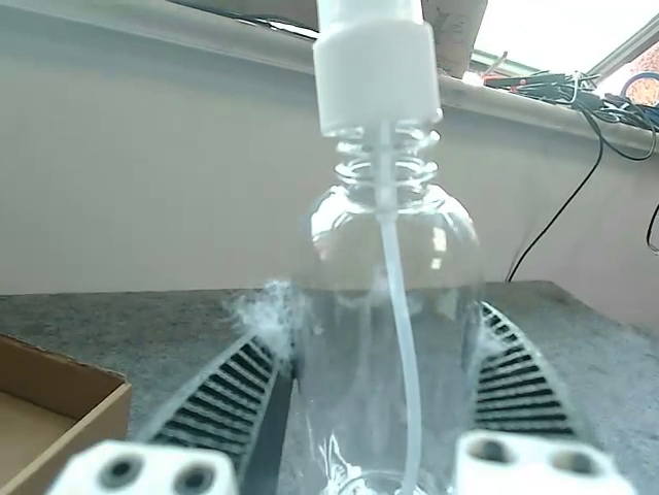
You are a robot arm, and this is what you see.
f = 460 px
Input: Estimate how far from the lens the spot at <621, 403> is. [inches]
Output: 17.6
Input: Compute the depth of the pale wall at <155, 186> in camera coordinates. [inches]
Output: 17.4
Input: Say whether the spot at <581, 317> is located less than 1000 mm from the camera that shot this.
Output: Yes.
